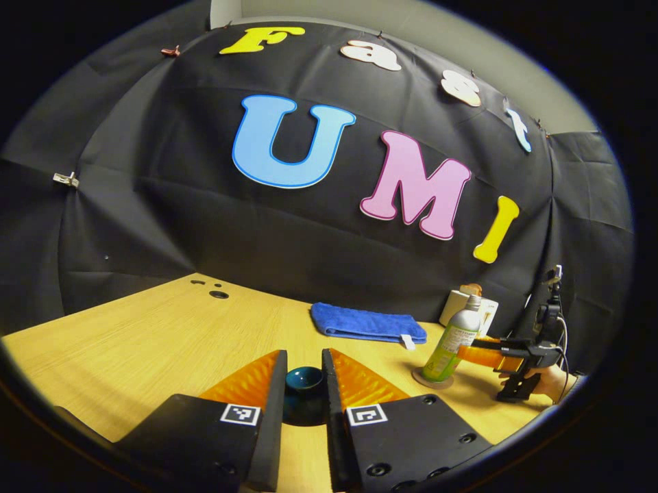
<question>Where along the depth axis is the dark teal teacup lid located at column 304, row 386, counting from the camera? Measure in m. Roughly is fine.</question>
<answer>About 0.10 meters.</answer>
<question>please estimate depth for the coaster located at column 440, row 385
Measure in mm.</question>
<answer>That's 292 millimeters.</answer>
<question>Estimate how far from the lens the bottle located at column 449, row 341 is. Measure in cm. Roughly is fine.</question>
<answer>Depth: 30 centimeters.</answer>
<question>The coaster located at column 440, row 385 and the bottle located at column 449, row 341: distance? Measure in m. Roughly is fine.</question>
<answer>That's roughly 0.11 meters.</answer>
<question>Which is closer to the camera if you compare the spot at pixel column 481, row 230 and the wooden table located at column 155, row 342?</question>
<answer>The wooden table located at column 155, row 342 is in front.</answer>
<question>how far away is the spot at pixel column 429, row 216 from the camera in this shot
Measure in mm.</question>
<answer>Somewhere near 691 millimeters.</answer>
